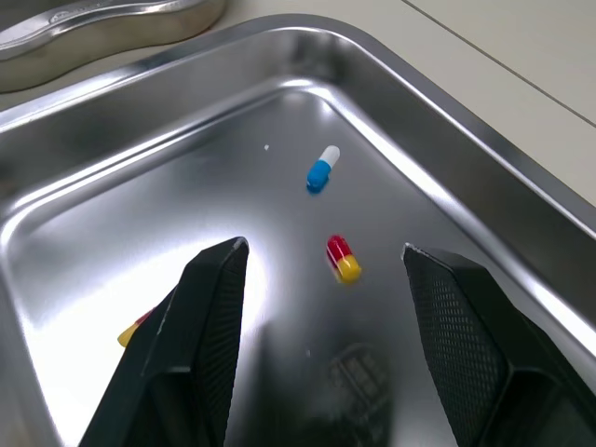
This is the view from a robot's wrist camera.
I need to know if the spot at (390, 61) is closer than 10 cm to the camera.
No
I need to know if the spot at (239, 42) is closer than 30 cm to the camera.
Yes
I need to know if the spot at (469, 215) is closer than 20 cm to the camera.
Yes
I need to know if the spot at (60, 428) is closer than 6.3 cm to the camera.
No
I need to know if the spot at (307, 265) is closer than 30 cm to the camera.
Yes
